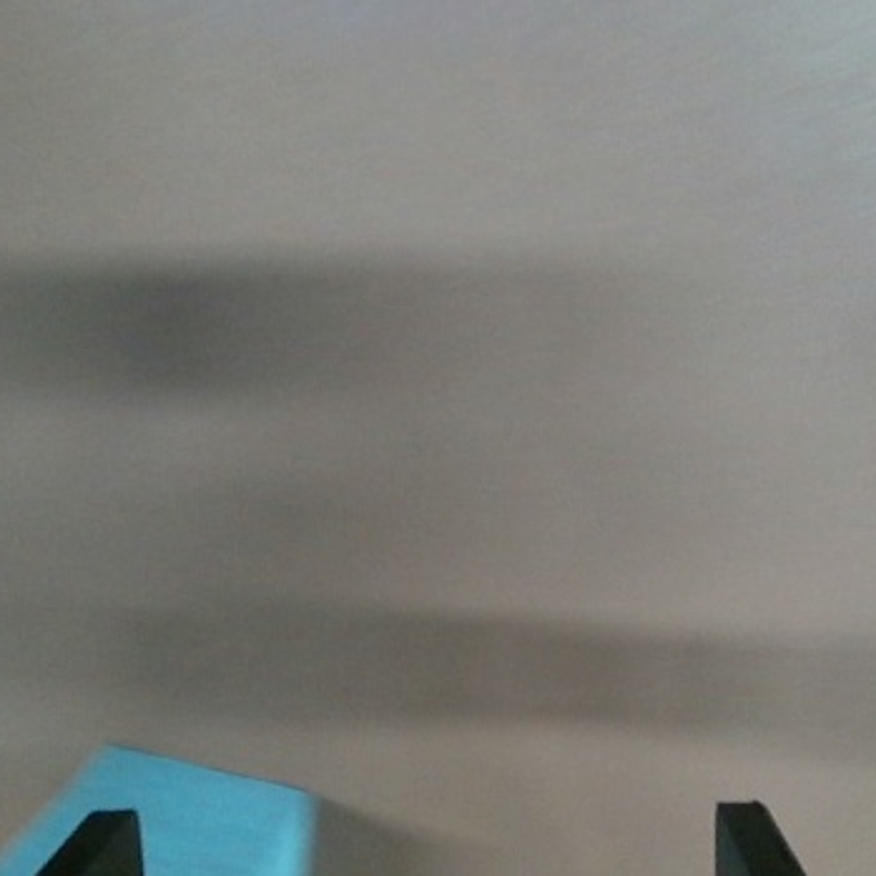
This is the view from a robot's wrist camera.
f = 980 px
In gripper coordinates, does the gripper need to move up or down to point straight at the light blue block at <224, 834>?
down

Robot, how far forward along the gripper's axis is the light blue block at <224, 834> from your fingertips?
roughly 72 millimetres

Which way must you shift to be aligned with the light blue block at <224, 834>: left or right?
left

